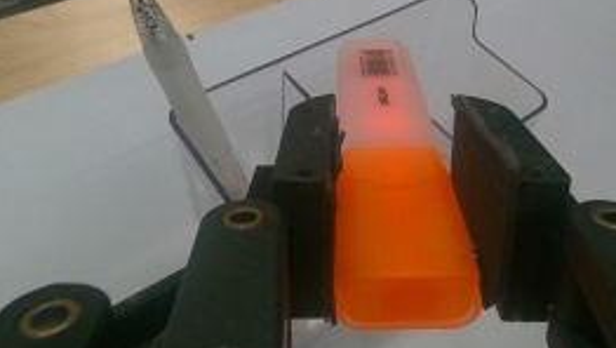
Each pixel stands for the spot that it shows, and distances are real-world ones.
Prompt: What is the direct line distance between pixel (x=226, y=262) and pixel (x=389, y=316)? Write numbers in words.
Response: three centimetres

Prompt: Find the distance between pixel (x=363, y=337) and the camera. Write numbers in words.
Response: twenty-two centimetres

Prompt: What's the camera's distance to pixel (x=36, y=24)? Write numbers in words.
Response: thirty-six centimetres

